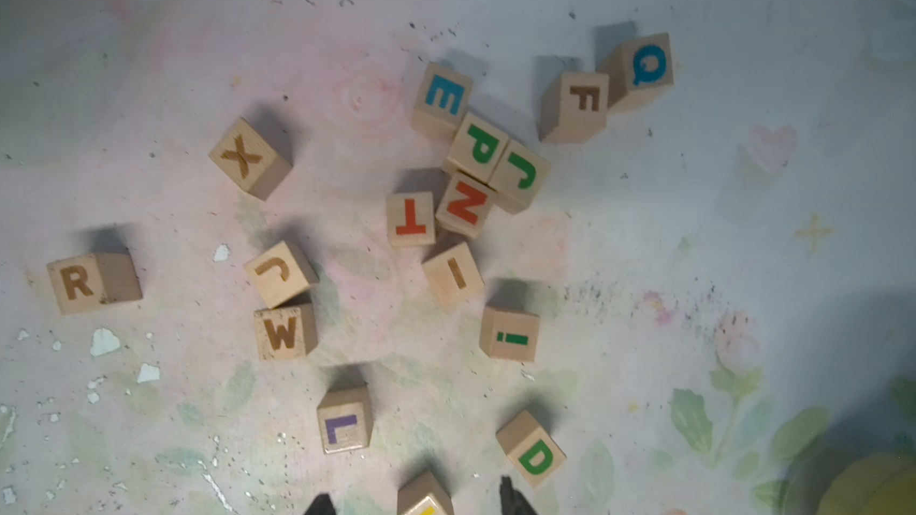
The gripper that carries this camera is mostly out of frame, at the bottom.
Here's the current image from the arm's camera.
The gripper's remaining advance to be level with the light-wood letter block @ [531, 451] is 11 centimetres.
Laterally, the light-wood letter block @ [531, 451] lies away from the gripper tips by 8 centimetres to the right.
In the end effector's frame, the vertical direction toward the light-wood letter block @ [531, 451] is down.
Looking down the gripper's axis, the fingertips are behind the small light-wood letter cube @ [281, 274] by 14 centimetres.
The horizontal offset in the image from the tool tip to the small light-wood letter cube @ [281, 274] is 8 centimetres to the left.
